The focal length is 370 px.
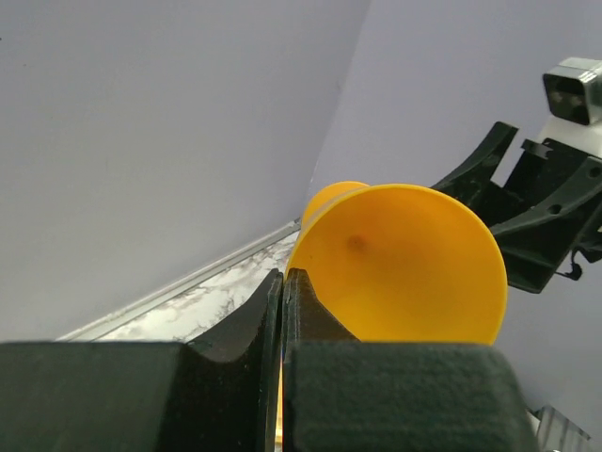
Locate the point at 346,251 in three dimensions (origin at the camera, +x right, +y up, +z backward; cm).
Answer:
(2.3, -1.1, -20.1)

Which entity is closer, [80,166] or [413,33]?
[80,166]

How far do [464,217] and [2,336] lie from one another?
2.268 feet

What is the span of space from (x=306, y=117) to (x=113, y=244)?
0.471 metres

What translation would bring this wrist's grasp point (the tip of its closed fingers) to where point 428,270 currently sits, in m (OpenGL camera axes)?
(0.068, -0.001, -0.032)

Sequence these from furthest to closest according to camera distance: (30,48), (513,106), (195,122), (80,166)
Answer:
(513,106), (195,122), (80,166), (30,48)

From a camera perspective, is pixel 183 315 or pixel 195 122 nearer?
pixel 195 122

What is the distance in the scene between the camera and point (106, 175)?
1.752 feet

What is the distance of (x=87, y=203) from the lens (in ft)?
1.763

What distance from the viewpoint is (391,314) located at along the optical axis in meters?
0.188

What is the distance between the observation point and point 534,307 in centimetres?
75.3

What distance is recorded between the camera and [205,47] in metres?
0.530

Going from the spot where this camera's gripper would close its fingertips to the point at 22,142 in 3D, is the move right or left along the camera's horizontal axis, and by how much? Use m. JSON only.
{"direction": "left", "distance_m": 0.322}

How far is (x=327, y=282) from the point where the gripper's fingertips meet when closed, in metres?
0.053

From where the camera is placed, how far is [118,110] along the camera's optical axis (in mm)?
488

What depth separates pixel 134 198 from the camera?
59.7 cm

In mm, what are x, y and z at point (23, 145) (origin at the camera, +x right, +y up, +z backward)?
(-330, 100, -428)

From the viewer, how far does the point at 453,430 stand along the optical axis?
0.029 meters

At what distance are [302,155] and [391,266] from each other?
0.737m

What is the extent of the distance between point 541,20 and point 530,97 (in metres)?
0.116

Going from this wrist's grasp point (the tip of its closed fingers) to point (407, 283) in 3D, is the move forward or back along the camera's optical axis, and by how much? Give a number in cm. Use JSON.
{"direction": "forward", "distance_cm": 4.0}

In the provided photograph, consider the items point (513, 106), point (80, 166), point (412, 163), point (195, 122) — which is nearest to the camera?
point (80, 166)

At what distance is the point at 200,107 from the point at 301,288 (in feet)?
1.783

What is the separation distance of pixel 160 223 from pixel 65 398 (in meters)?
0.689

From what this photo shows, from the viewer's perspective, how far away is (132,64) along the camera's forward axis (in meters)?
0.466

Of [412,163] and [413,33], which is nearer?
[413,33]

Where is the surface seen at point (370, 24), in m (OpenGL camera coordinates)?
(0.136, 0.427, -0.755)
